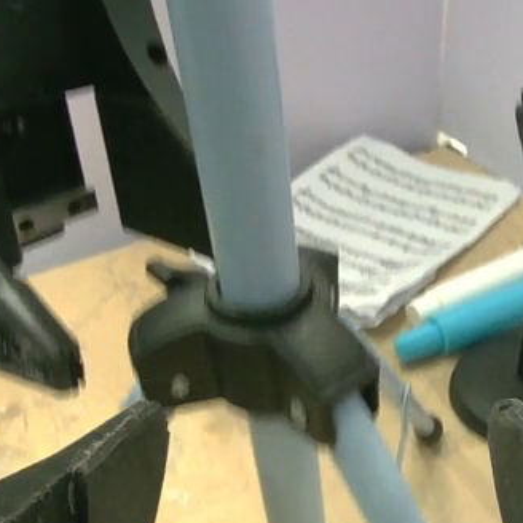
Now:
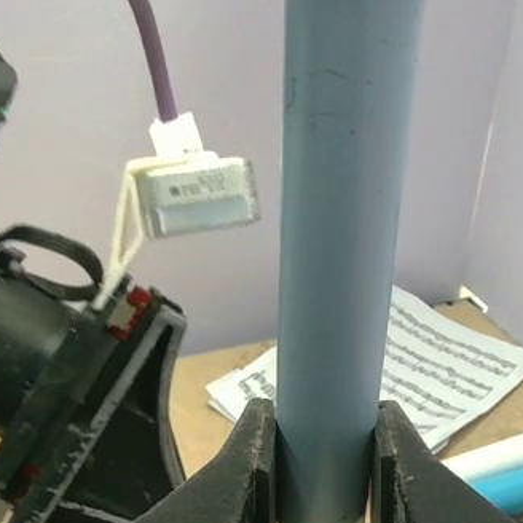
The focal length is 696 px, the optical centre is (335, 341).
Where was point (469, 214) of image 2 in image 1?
[436, 52]
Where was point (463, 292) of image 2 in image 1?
[440, 137]
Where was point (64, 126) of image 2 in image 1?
out of view
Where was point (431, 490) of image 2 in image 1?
on the gripper
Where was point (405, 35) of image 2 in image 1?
out of view
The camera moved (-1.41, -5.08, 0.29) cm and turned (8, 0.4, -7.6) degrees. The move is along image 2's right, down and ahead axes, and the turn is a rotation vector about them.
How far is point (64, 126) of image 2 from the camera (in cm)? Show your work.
Match in image 1: out of view, so can't triangulate
Estimated depth ≈ 59.4 cm
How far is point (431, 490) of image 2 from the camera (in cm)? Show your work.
Match in image 1: it moves with the camera, so can't triangulate
Estimated depth ≈ 9.4 cm
